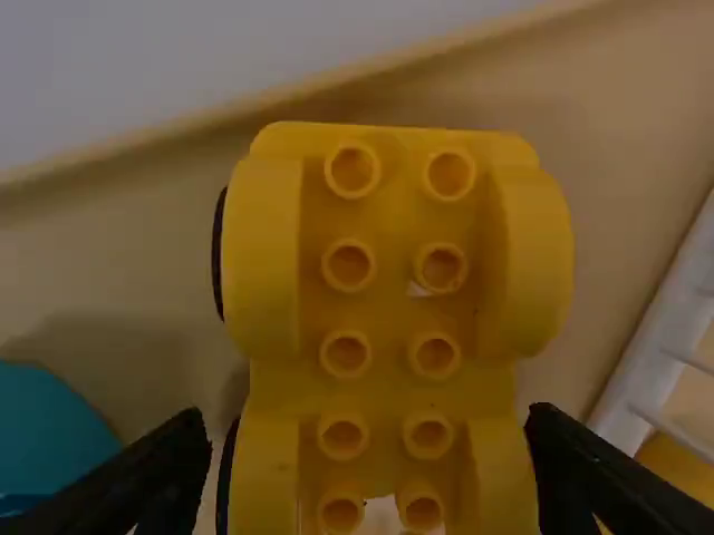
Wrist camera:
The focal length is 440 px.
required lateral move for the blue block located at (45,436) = left
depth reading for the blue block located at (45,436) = 8.5 centimetres
